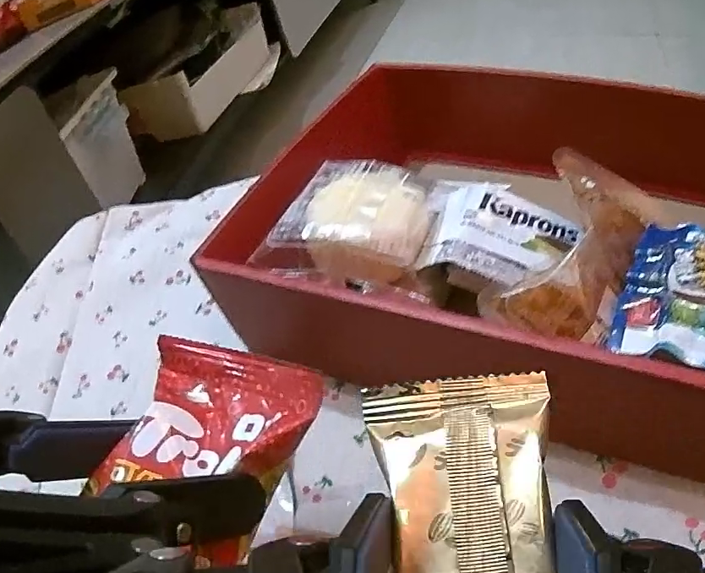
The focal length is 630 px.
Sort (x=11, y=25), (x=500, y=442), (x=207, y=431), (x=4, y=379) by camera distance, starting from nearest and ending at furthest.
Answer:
(x=500, y=442) → (x=207, y=431) → (x=4, y=379) → (x=11, y=25)

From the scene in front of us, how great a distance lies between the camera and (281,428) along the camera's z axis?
18.7 centimetres

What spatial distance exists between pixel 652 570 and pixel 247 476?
0.397ft

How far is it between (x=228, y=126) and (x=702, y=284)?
31.87 inches

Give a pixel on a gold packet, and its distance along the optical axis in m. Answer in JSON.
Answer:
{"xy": [473, 524], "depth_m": 0.132}

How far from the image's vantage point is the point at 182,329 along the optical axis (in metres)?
0.374

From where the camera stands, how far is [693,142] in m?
0.305

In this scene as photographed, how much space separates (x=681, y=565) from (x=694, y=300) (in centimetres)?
18.4

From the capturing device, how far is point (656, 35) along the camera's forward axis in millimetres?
1096

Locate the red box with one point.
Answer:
(549, 406)

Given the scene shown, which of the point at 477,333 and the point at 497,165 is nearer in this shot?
the point at 477,333

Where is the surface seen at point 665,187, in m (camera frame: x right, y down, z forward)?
(0.180, -0.063, 0.335)

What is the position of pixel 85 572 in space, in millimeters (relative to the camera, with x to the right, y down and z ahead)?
(-50, 48, 97)

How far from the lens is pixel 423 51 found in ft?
4.066

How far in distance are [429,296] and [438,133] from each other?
15.6 centimetres

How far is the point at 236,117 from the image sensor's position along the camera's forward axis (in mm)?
947

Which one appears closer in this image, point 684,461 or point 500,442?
point 500,442

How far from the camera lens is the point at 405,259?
27.7cm

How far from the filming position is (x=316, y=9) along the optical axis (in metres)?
1.190
